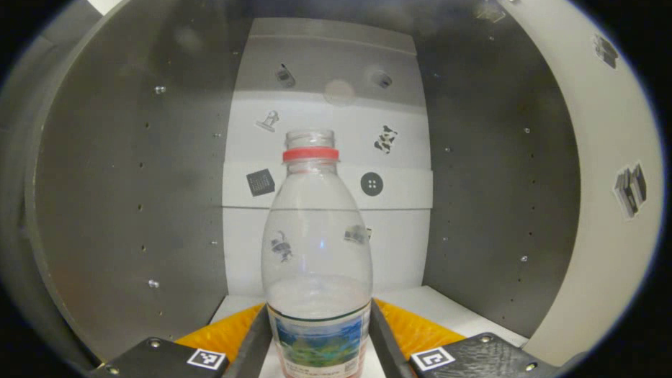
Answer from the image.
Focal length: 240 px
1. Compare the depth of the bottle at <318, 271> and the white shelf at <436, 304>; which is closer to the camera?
bottle
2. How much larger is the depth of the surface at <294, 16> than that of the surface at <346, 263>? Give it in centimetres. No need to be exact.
30
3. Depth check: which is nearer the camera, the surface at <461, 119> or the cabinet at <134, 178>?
cabinet at <134, 178>
